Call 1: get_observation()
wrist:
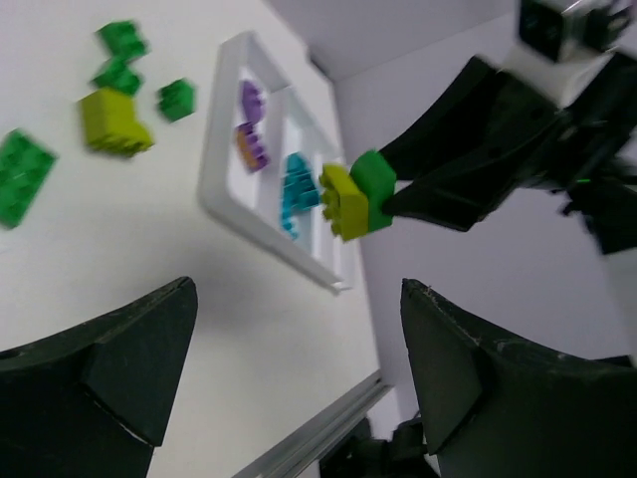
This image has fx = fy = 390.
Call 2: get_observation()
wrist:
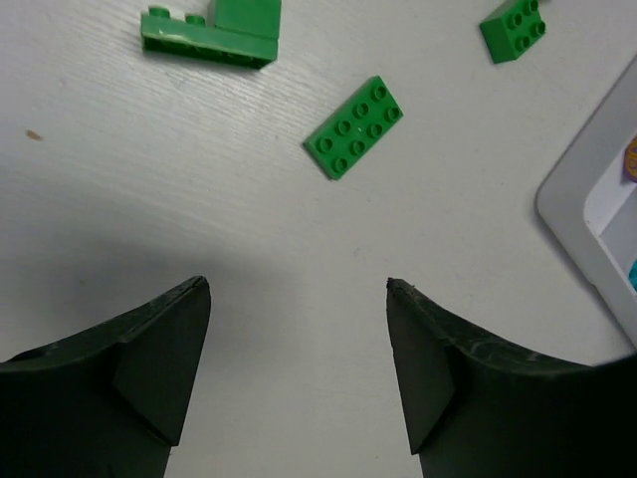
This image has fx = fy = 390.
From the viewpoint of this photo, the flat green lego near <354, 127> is 24.4 cm away.
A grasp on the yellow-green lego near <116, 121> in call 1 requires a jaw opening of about 4.8 cm.
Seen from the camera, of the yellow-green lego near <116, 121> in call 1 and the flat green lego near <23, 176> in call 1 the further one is the yellow-green lego.
